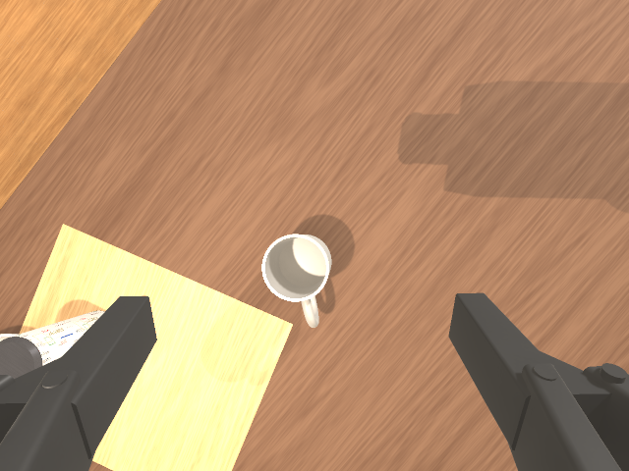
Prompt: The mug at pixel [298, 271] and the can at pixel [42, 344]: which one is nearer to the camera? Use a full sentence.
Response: Weighing the mug at pixel [298, 271] against the can at pixel [42, 344] for camera distance, the nearer is the can.

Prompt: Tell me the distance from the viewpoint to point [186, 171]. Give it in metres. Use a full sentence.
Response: The scene depth at point [186, 171] is 0.486 m.

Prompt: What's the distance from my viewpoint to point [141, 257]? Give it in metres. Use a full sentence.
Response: Seen from the camera, point [141, 257] lies at a depth of 0.490 m.

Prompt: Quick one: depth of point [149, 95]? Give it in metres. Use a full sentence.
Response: The range from the camera to point [149, 95] is 0.489 m.

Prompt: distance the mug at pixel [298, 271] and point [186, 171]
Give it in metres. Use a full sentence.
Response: Measured in 3D, the distance from the mug at pixel [298, 271] to point [186, 171] is 0.190 m.

